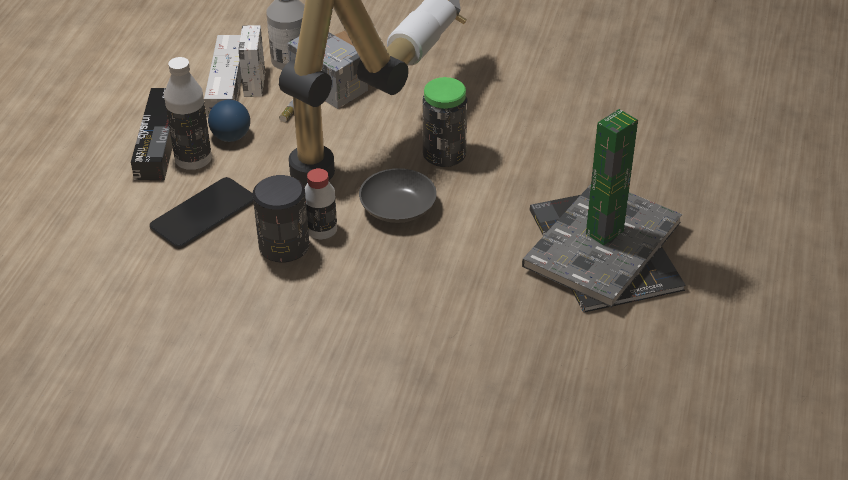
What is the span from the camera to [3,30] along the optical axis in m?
2.40

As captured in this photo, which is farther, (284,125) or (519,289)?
(284,125)

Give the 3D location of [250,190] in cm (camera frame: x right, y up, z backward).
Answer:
(-26.6, 7.6, -208.4)

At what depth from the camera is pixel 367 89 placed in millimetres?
2265

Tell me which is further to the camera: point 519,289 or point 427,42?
point 427,42

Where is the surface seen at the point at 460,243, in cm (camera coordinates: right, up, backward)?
(5.4, -0.5, -199.5)

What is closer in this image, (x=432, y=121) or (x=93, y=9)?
(x=432, y=121)

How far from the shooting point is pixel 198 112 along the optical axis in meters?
2.06

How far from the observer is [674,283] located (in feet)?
6.29

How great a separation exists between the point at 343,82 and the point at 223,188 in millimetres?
283

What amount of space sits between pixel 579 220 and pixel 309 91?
43.5 centimetres

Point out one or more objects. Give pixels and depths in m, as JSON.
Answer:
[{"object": "box", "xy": [153, 140], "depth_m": 2.114}, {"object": "phone", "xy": [202, 212], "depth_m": 2.035}]

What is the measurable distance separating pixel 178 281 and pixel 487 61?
704mm

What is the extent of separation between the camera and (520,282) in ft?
6.35

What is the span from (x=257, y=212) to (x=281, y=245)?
0.06 metres

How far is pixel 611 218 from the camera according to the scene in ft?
6.31

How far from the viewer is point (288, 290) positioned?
192.5cm

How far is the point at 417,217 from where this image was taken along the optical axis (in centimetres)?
200.4
